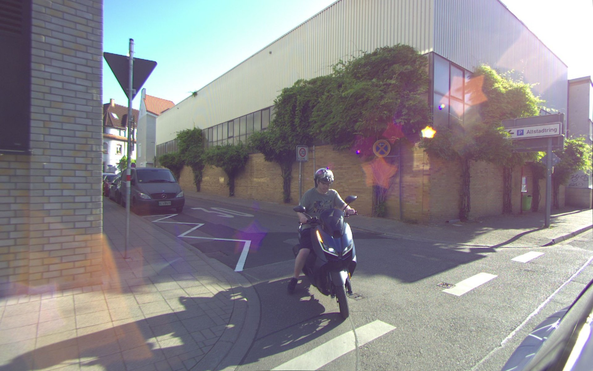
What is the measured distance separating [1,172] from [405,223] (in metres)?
9.69

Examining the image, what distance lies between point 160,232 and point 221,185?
15386 millimetres

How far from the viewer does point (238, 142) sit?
20716 mm

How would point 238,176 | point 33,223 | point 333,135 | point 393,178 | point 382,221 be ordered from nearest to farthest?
point 33,223 → point 382,221 → point 393,178 → point 333,135 → point 238,176

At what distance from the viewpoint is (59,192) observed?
3.84 meters

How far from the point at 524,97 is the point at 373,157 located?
6.77m

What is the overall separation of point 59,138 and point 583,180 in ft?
92.6

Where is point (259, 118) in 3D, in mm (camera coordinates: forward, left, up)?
(18551, 2006, 3708)

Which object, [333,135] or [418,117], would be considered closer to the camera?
[418,117]

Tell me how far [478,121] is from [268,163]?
10662 millimetres

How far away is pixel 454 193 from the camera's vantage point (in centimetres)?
1081

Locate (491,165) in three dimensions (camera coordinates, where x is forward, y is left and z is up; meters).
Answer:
(12.59, -8.16, 0.63)

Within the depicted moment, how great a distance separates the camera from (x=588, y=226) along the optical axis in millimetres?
10861

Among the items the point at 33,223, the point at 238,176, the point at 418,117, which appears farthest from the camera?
the point at 238,176

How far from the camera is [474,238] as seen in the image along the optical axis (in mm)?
8315

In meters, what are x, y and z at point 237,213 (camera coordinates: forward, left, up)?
(12.47, 2.23, -1.24)

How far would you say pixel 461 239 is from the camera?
8221 mm

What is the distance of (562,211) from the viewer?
15388mm

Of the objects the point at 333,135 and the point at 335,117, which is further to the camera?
the point at 333,135

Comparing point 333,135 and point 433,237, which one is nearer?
point 433,237

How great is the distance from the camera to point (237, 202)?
681 inches

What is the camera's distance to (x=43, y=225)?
147 inches

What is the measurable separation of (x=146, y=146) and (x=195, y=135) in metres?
21.2
